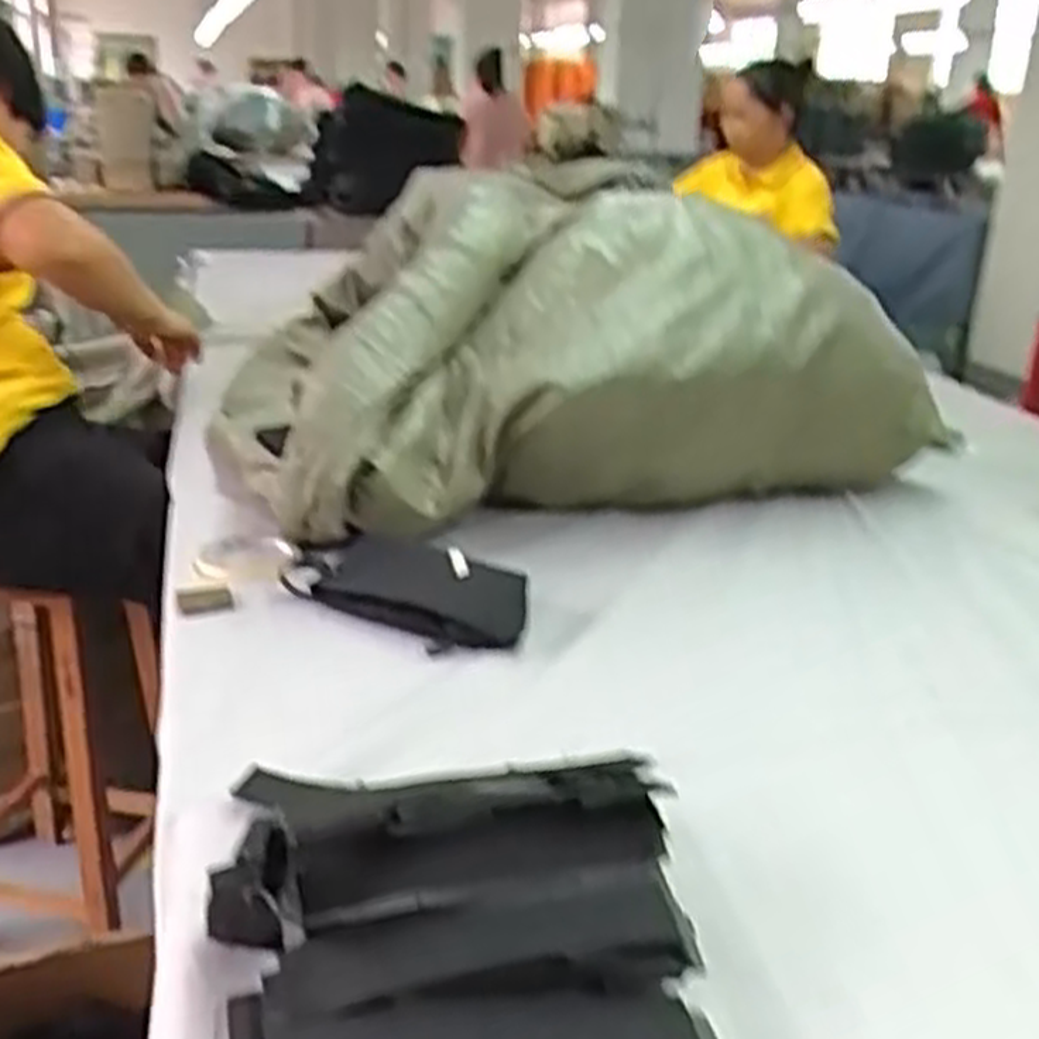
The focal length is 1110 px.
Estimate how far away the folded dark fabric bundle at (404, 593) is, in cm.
93.7
